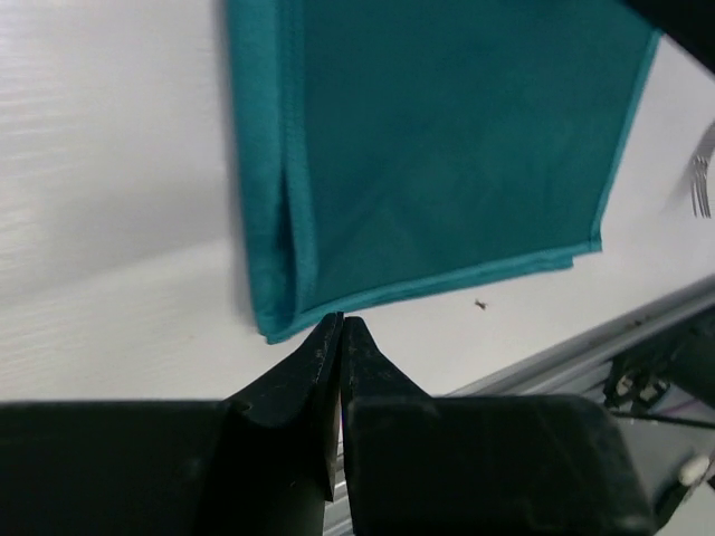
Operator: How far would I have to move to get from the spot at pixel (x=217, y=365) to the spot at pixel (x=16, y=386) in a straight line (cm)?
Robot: about 7.7 centimetres
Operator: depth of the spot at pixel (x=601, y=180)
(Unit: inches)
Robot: about 11.1 inches
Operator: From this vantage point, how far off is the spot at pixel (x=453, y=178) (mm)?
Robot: about 223 millimetres
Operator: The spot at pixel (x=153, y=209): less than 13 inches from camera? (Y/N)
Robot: Y
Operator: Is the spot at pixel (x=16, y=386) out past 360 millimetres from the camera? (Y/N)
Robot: N
